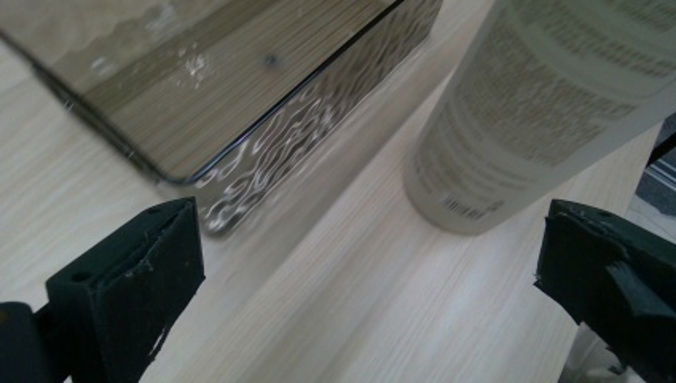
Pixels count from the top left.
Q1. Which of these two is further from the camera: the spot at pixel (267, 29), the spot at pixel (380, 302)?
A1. The spot at pixel (267, 29).

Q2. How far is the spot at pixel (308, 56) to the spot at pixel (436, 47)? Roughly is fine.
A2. Approximately 12 cm.

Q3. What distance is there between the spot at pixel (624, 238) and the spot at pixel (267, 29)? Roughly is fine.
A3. Approximately 29 cm.

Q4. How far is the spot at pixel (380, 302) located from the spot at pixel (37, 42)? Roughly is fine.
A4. Approximately 30 cm.

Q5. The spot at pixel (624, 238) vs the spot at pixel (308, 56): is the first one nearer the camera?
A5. Yep.

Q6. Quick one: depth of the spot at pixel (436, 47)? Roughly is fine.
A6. Approximately 31 cm.

